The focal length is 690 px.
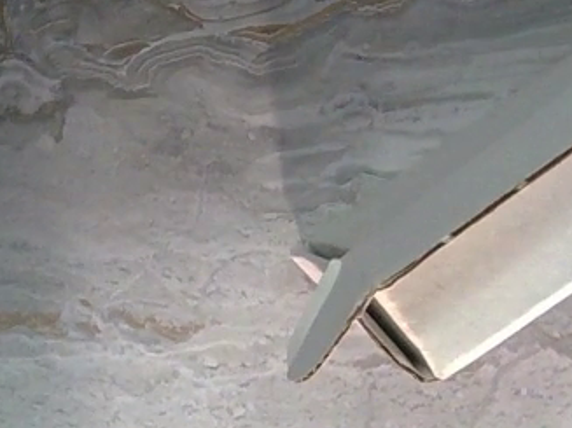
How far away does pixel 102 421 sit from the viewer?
25.2 centimetres

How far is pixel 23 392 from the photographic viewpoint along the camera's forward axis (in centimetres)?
25.2

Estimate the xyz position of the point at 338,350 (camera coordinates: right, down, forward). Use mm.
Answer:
(19, 51, 255)

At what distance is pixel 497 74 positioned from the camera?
26.1 centimetres

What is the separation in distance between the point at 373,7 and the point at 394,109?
0.038m

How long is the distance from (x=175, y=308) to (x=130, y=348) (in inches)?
0.91

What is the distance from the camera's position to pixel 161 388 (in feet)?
0.832

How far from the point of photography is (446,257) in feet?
0.396

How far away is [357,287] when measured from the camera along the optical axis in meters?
0.110

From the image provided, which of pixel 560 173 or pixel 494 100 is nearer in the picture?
pixel 560 173

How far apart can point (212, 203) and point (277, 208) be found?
24 millimetres

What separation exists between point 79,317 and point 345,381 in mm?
103

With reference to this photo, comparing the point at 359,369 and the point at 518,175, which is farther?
the point at 359,369

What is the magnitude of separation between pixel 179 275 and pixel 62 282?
4.5cm

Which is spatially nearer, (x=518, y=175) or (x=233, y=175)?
(x=518, y=175)

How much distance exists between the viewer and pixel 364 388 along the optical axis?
10.05 inches

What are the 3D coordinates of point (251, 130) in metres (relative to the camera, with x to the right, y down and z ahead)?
(-0.013, -0.031, 0.258)

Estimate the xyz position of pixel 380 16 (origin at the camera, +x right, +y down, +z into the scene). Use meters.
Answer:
(0.034, -0.072, 0.261)

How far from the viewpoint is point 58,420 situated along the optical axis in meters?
0.252

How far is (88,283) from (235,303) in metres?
0.056

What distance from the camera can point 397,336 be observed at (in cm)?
12.7
